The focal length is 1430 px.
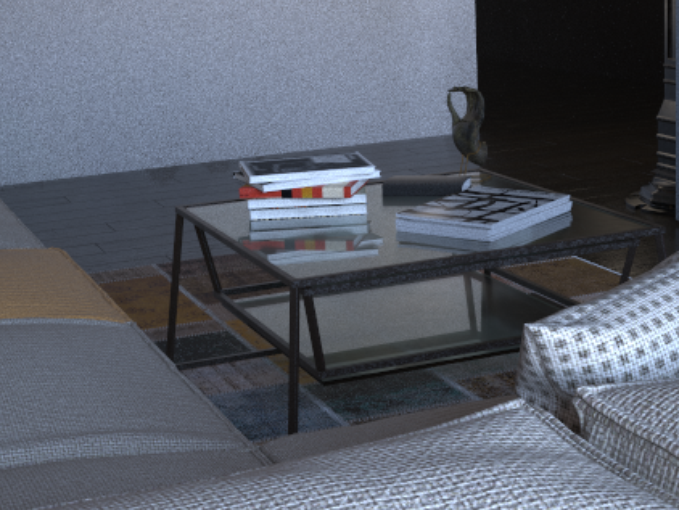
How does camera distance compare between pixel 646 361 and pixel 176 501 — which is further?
pixel 646 361

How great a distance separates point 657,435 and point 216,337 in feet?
8.44

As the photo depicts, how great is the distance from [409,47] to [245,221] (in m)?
3.57

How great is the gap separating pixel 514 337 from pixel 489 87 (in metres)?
5.56

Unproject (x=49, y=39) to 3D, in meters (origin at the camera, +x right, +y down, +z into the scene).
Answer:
(-1.19, -0.88, 5.80)

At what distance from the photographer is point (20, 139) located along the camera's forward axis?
5.84 meters

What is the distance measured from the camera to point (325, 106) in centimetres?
631

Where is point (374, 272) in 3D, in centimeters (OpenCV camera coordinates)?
(6, 3, 251)

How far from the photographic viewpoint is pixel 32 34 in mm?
5768

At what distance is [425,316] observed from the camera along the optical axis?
9.75 feet

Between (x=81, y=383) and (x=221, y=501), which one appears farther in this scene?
(x=81, y=383)

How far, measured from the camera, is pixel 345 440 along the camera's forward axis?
1816mm

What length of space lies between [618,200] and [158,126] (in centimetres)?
208

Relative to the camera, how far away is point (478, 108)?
3.22 metres

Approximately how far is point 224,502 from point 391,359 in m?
1.71

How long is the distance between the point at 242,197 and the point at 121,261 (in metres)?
1.54

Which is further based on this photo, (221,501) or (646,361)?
(646,361)

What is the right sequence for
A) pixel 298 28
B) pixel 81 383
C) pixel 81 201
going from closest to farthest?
pixel 81 383 → pixel 81 201 → pixel 298 28

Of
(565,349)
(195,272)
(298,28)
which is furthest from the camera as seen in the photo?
(298,28)

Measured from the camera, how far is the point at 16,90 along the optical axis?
5792mm

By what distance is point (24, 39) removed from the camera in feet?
18.9

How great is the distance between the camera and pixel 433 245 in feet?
8.78

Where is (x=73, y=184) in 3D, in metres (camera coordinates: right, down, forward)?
(-1.08, -0.29, 5.79)
